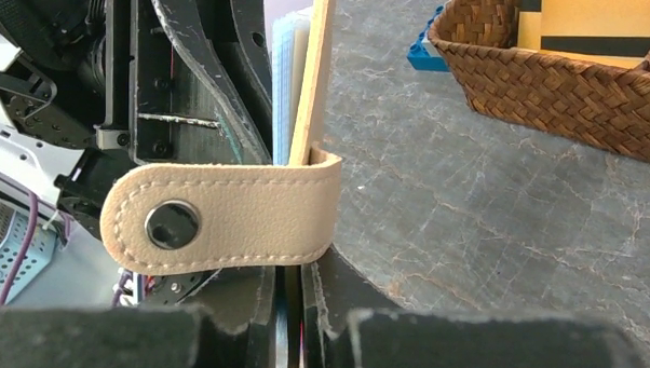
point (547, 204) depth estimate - 29.9 cm
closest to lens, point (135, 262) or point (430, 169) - Point (135, 262)
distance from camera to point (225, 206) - 8.6 cm
